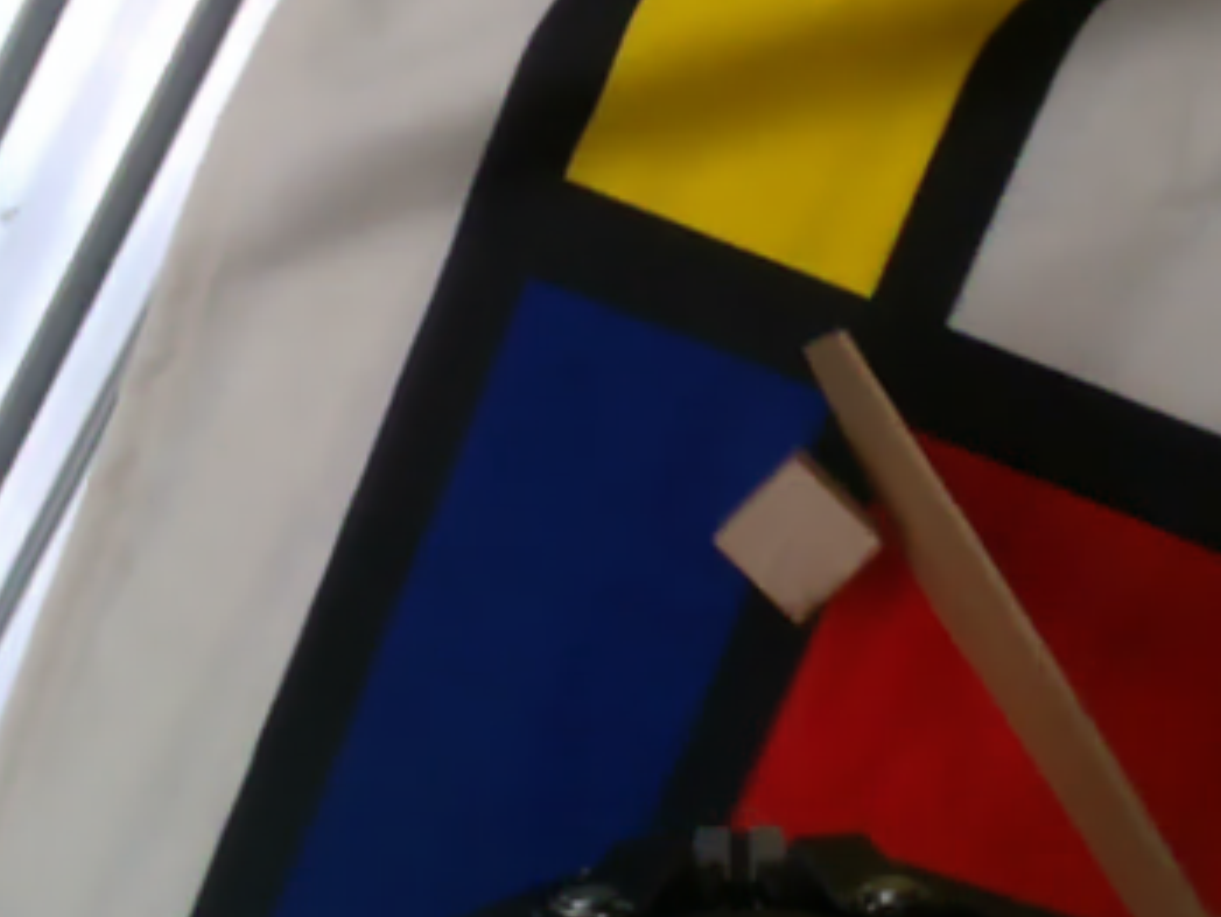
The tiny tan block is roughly 1.2 inches across.
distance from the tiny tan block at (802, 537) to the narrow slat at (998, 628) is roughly 2.3 inches
